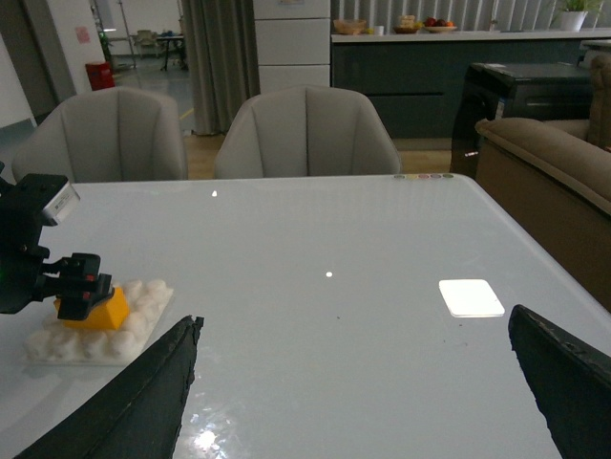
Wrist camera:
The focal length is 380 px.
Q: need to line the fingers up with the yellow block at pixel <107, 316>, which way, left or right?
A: Left for the yellow block at pixel <107, 316>.
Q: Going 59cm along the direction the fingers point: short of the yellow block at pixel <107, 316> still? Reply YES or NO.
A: NO
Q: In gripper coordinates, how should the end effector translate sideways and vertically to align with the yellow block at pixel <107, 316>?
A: Move 22.8cm to the left and 21.6cm down.
